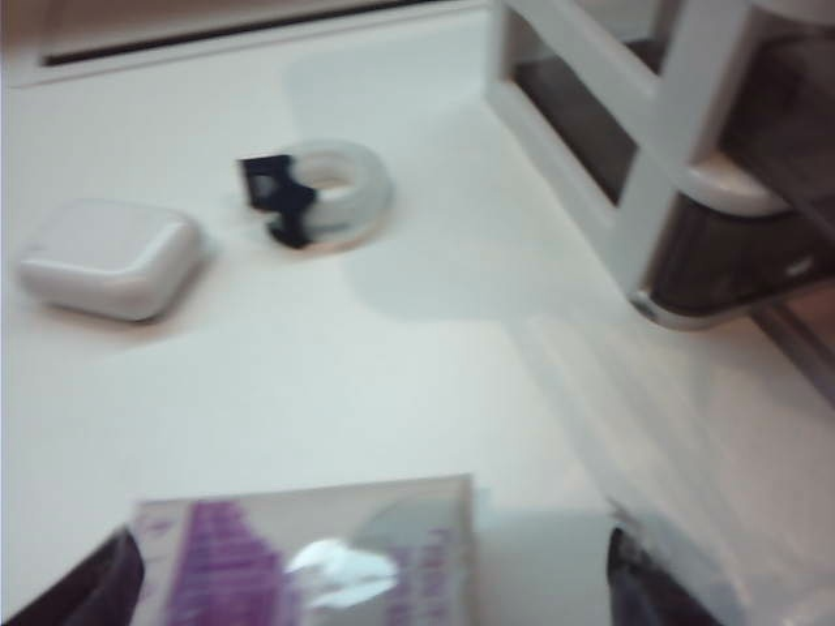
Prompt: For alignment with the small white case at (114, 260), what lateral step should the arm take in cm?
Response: 9.4 centimetres to the left

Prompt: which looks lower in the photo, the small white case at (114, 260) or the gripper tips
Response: the gripper tips

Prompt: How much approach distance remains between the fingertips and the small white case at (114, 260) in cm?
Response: approximately 11.2 centimetres

